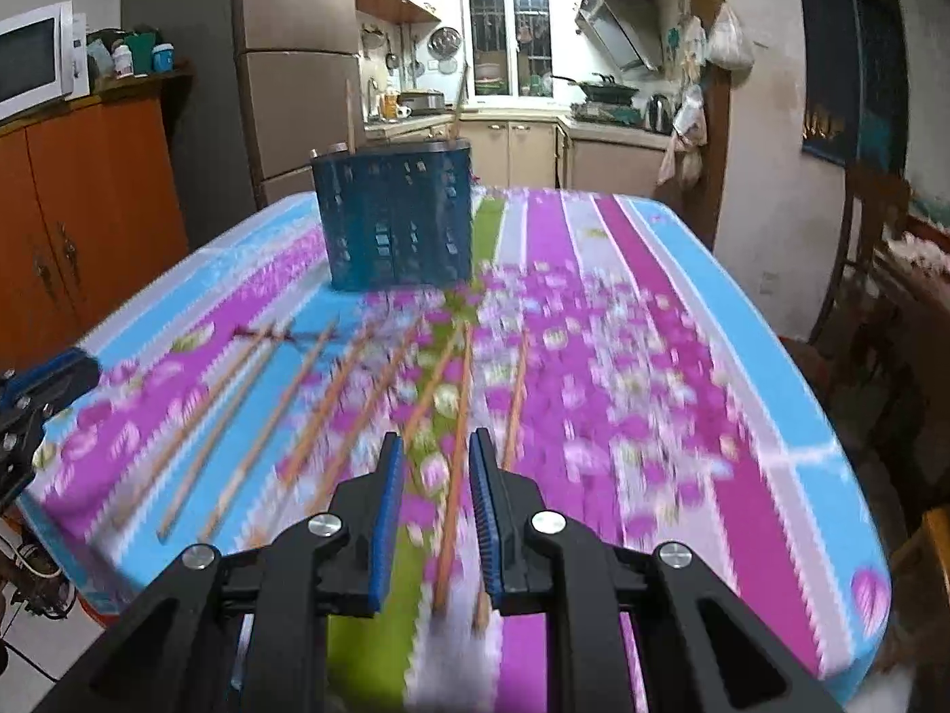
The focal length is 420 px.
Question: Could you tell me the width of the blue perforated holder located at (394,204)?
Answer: 0.143m.

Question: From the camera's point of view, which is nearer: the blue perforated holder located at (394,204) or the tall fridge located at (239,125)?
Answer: The blue perforated holder.

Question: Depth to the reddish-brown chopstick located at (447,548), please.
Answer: 0.186m.

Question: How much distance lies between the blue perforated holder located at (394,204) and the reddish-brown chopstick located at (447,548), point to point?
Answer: 0.288m.

